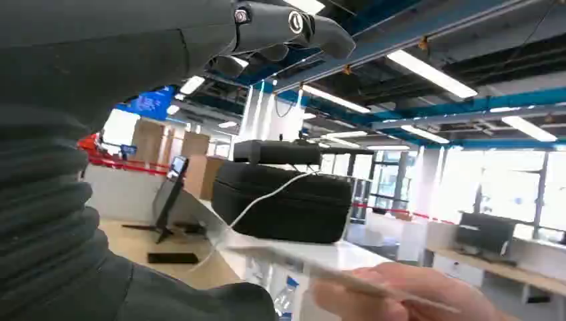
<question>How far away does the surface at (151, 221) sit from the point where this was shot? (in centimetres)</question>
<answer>142.9 cm</answer>
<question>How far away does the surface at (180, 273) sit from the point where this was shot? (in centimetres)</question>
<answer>88.0 cm</answer>
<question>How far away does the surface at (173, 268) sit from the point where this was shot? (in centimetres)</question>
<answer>91.0 cm</answer>
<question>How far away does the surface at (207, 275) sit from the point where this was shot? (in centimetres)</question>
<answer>90.5 cm</answer>
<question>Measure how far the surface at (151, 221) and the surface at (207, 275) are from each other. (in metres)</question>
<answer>0.670 m</answer>
